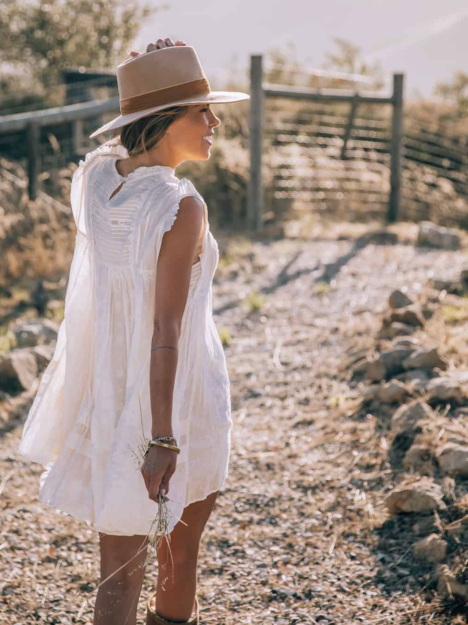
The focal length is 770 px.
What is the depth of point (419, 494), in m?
3.078
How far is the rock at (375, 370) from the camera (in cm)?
435.2
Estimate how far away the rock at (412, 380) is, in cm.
409.0
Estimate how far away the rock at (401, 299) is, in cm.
536.7
